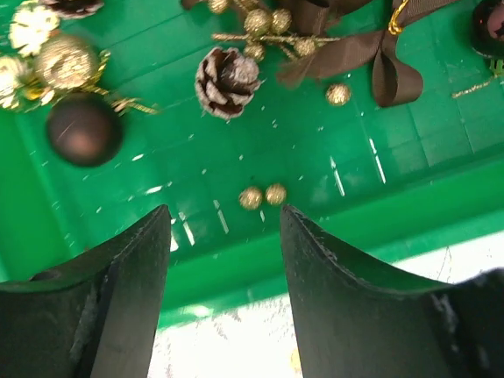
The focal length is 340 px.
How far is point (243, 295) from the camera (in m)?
0.18
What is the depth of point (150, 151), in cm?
23.9
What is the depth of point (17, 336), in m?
0.05
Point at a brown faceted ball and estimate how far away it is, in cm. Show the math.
Position in the image: (84, 127)
Opposite edges: (61, 101), (107, 160)
Size in pixels = sqrt((107 - 61)**2 + (160 - 101)**2) = 75 px
Physical size ~ 4.4 cm
Distance = focal length * physical size / size in pixels = 340 * 4.4 / 75 = 19.9 cm
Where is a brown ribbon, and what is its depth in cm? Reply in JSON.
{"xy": [397, 83], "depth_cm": 19.2}
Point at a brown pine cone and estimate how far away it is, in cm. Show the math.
Position in the image: (228, 82)
Opposite edges: (207, 110), (243, 55)
Size in pixels = sqrt((243 - 207)**2 + (110 - 55)**2) = 66 px
Physical size ~ 3.7 cm
Distance = focal length * physical size / size in pixels = 340 * 3.7 / 66 = 19.1 cm
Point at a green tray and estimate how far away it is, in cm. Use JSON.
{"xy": [403, 181], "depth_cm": 21.8}
